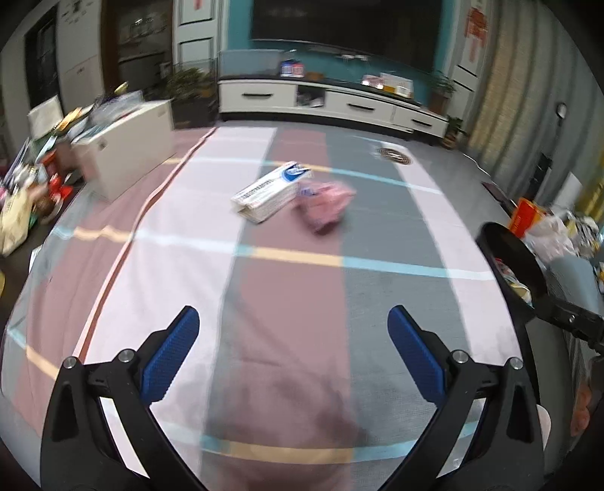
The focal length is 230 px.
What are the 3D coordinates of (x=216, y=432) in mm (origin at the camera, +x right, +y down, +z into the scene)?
(-61, 153, 133)

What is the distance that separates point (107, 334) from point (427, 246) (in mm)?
419

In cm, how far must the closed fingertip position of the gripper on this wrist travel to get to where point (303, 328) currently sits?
9.0

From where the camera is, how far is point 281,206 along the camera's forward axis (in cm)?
32.1

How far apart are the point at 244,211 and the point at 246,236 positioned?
0.040 metres

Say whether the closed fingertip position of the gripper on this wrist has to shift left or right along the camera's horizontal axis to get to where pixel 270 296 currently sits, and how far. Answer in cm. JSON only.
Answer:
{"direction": "left", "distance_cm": 2.2}

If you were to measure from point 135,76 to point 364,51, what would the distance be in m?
2.831

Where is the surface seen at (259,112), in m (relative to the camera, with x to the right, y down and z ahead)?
(-0.266, -1.065, 1.671)

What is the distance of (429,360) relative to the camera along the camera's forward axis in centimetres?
6.5

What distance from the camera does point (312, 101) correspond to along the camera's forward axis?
1.649 m

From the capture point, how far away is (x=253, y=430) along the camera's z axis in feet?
0.457

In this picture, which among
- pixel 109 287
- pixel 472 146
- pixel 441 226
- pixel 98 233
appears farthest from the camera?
pixel 472 146

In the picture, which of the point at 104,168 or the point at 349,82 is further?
the point at 349,82

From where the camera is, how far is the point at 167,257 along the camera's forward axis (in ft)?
0.805

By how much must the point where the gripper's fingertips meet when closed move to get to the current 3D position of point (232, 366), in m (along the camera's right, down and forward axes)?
(-0.051, 0.072, 0.046)

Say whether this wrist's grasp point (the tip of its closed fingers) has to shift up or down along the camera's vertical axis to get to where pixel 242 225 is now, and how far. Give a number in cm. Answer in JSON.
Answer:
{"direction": "up", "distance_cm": 5.7}

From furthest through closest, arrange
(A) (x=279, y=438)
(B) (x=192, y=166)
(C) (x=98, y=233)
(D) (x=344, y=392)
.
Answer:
(B) (x=192, y=166), (C) (x=98, y=233), (D) (x=344, y=392), (A) (x=279, y=438)

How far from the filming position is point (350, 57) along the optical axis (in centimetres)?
150.3

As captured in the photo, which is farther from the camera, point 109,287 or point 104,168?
point 104,168

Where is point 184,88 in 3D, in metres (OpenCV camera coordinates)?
(-0.907, -1.296, 1.484)

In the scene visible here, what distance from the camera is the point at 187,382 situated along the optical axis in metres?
0.159

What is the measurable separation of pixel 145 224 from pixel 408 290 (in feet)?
1.160

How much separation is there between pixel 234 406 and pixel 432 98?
101.62 inches

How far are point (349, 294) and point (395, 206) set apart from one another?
194 mm

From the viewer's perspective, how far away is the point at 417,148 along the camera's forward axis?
1.745 metres

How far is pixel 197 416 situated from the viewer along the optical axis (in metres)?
0.140

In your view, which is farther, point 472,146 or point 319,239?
point 472,146
